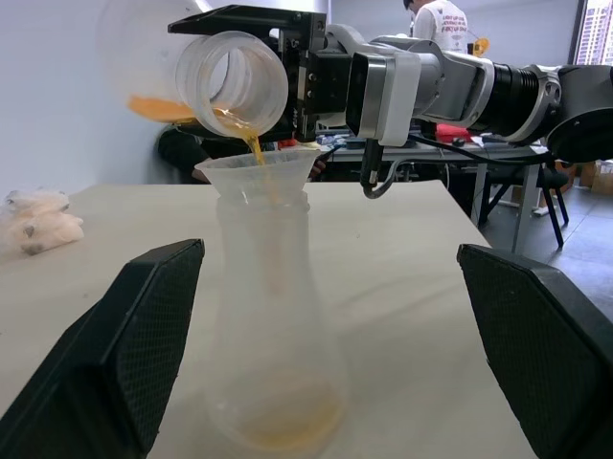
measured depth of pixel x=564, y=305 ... 6.5 cm
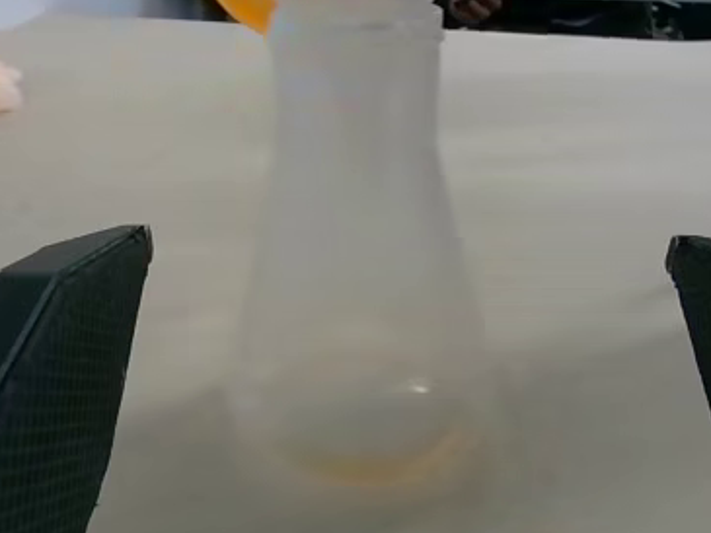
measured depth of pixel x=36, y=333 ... 6.8 cm
